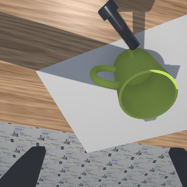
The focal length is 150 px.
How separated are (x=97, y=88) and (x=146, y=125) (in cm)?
13.3

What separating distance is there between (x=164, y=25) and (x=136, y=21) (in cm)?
4.2

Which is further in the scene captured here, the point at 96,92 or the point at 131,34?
the point at 96,92

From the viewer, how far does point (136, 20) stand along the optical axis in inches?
8.24

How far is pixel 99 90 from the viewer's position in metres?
0.27

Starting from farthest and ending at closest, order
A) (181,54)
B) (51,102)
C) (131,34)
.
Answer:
(51,102) → (181,54) → (131,34)

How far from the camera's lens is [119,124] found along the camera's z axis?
0.31 m

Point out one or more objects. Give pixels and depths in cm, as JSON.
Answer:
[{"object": "bolt", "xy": [118, 23], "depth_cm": 19.4}, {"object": "mug", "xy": [142, 89], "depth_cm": 24.0}]

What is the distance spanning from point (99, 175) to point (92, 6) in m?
2.13

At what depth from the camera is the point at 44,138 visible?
1642mm

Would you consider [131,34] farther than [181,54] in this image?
No

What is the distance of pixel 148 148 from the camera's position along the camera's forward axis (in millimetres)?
1664

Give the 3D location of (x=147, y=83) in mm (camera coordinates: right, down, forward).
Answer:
(89, -17, 241)

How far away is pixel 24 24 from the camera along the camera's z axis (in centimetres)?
22.0

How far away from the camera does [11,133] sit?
1618 millimetres

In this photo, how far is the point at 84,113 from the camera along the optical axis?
0.30 meters

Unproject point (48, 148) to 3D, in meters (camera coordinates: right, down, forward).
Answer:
(-0.521, 0.634, 1.728)

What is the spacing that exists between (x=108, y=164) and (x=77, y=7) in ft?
6.33
